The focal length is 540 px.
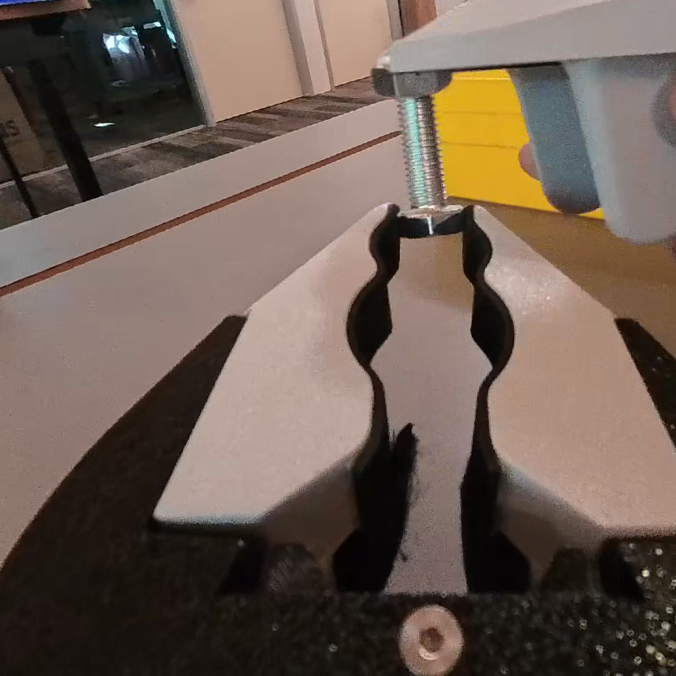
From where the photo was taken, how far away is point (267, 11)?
4.069 meters

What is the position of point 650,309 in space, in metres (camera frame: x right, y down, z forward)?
(0.170, -0.017, 0.269)

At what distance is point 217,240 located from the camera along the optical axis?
46.5cm

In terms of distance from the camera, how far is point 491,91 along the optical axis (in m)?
0.352

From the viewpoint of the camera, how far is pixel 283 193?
538 mm

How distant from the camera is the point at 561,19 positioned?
9.2 cm

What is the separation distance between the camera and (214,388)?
0.283 feet

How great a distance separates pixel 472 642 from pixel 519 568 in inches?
5.70

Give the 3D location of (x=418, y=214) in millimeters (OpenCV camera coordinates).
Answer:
(20, -31, 125)

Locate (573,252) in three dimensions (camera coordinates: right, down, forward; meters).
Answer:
(0.157, -0.058, 0.333)

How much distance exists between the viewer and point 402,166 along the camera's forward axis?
0.546 m

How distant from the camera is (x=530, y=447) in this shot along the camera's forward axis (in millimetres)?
72

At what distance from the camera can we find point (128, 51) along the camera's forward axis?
3703 mm
